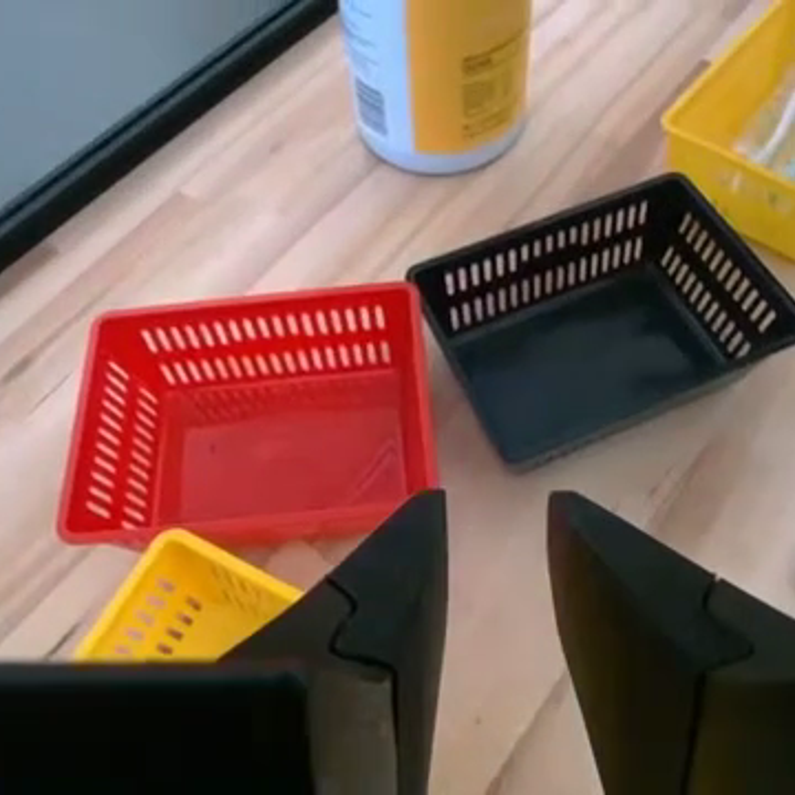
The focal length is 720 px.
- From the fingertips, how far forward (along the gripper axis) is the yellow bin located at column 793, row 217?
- The gripper's remaining advance to be level with the yellow bin located at column 793, row 217 is 0.289 m.
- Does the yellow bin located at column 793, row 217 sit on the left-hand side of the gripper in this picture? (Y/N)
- N
